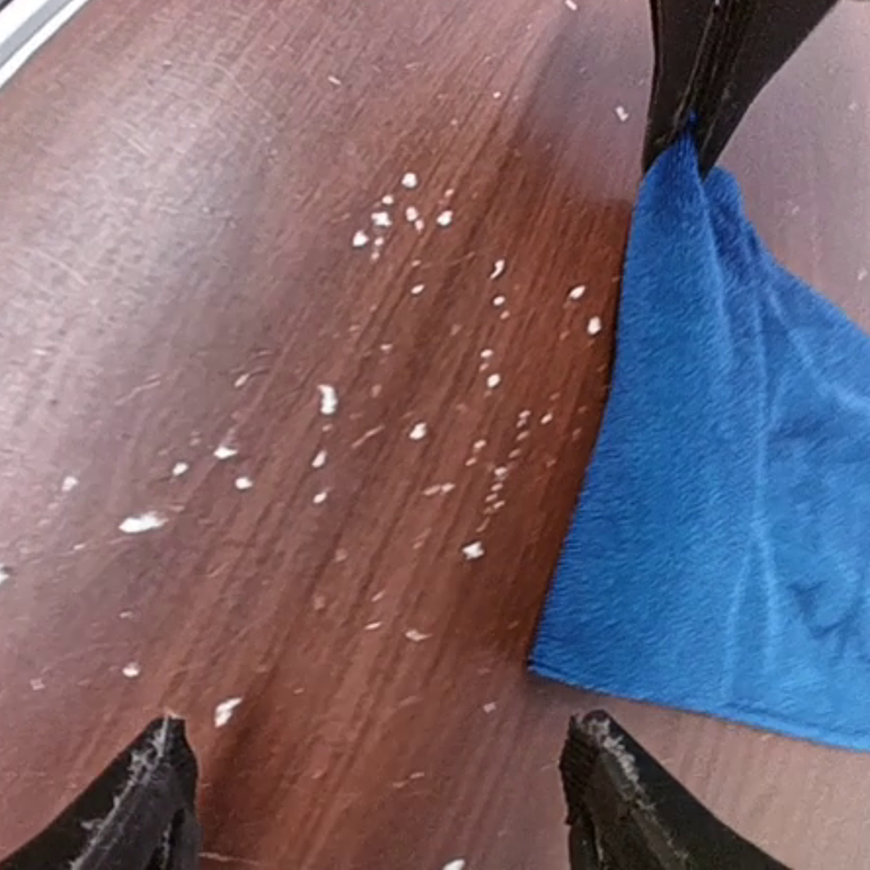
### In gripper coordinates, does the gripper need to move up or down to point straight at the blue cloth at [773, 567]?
down

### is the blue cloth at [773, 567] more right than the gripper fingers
Yes

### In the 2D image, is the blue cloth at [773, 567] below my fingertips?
No

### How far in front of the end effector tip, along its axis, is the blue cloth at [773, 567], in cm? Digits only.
6.4

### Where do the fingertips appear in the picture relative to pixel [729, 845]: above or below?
Above

